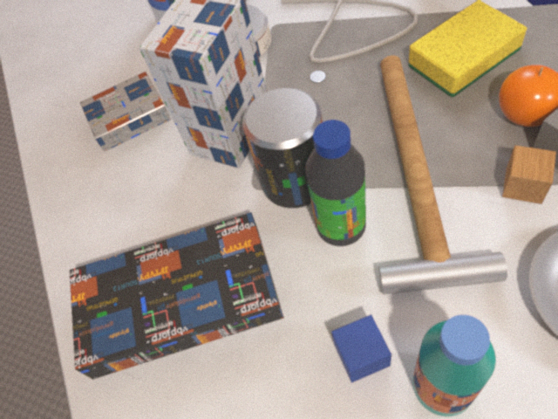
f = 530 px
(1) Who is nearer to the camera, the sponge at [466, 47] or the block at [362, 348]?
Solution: Going with the block.
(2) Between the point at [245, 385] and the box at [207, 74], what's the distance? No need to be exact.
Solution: My estimate is 282 millimeters.
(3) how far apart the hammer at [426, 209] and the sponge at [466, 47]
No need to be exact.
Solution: ~218 millimeters
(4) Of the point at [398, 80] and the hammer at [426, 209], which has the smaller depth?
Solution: The hammer at [426, 209] is closer to the camera.
